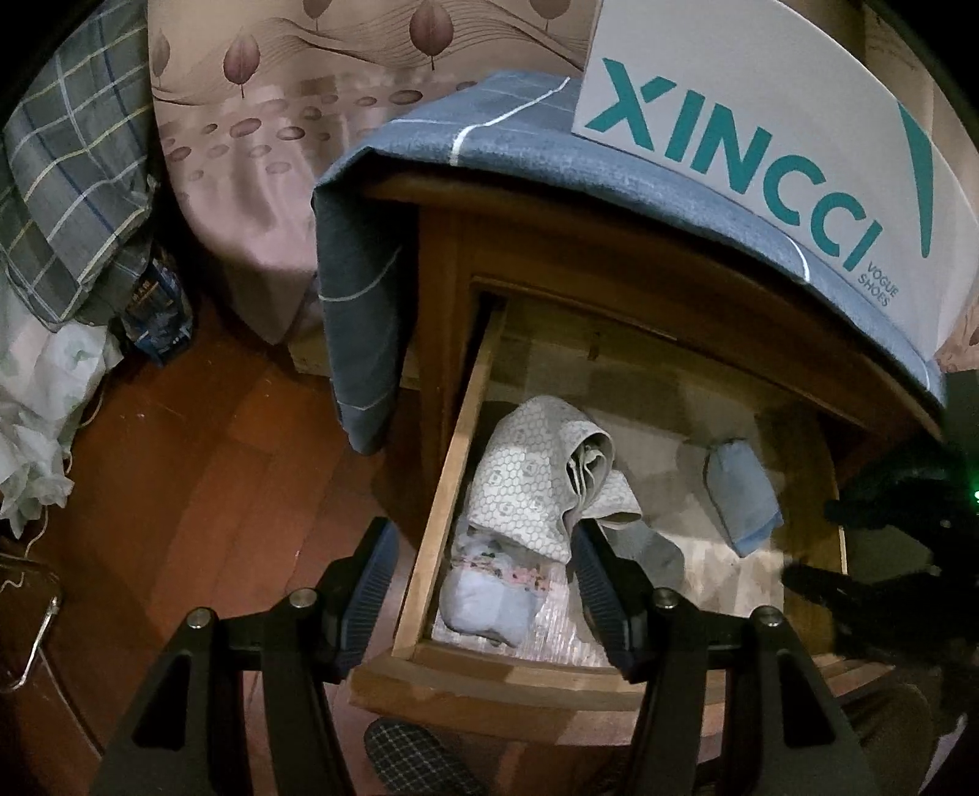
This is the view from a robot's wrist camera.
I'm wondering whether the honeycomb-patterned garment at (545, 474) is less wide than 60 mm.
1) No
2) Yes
1
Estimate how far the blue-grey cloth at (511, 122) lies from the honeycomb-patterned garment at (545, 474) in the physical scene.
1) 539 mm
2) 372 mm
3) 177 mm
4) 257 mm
3
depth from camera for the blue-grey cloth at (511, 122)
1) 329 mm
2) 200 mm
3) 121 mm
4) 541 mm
3
